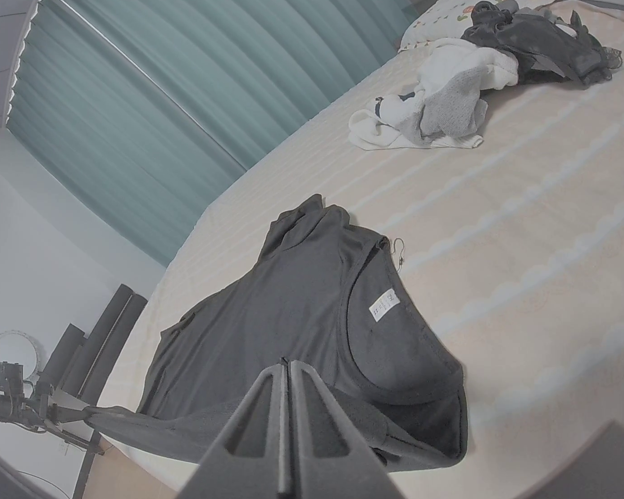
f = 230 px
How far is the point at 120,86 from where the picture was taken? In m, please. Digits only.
1.14

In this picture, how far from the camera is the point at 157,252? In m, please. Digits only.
2.30

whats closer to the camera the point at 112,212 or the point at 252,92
point at 252,92

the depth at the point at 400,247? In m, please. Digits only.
0.27

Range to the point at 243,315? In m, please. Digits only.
0.37

